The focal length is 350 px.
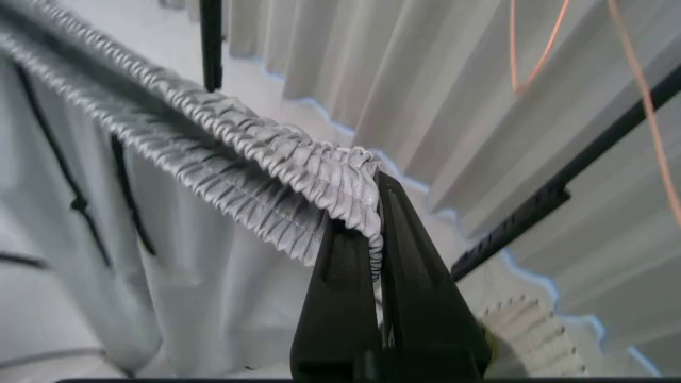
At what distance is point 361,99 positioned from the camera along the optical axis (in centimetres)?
140.7

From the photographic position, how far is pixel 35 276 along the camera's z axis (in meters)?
0.881

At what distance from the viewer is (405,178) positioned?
1431mm

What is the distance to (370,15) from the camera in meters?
1.186

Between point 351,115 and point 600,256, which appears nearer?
point 600,256

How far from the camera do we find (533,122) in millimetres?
1008

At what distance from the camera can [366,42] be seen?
4.113 feet

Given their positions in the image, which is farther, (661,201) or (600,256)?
(600,256)

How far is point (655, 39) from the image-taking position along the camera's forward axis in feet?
2.512

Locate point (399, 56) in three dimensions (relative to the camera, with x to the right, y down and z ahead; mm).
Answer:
(208, -460, 1175)

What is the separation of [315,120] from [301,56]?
0.273 m

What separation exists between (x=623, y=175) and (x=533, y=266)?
461 millimetres

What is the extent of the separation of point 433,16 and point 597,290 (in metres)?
1.045

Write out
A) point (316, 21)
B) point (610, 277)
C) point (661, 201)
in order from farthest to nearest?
point (316, 21), point (610, 277), point (661, 201)

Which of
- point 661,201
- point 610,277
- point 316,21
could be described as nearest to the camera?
point 661,201

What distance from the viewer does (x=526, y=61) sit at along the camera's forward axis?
0.952m

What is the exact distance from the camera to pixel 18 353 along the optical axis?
77.8 cm

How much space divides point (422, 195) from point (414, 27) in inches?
25.25

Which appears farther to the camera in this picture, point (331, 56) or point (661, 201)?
point (331, 56)

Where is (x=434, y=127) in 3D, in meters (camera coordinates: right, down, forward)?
(0.346, -0.232, 1.240)

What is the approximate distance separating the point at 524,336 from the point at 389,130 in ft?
2.853

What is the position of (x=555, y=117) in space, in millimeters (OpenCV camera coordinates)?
(613, -209, 963)

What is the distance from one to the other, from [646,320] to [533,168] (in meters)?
0.625
